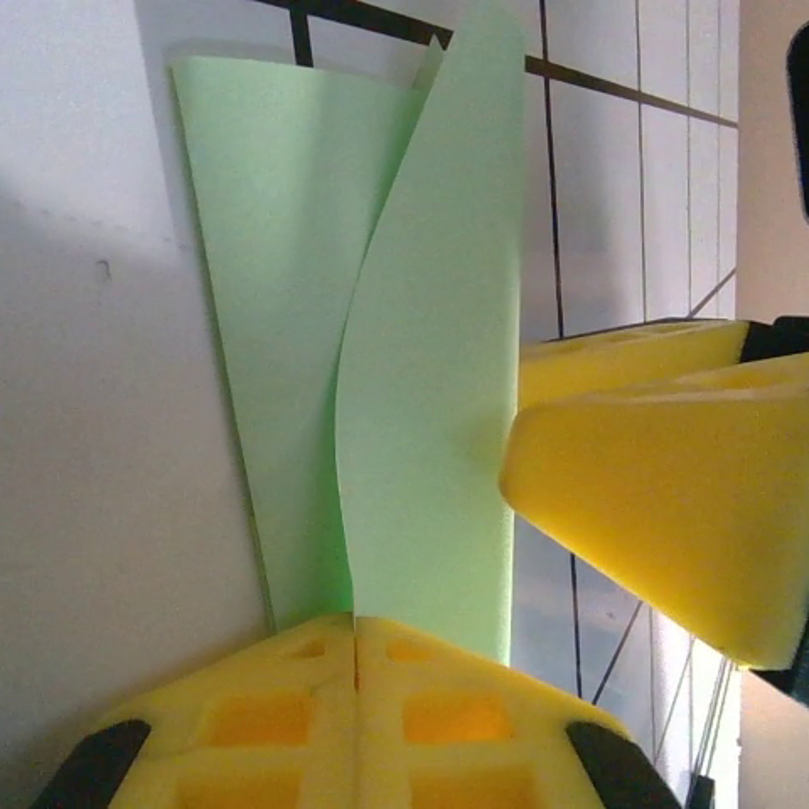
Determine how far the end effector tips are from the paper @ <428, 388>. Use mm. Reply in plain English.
I'd put it at 39 millimetres.
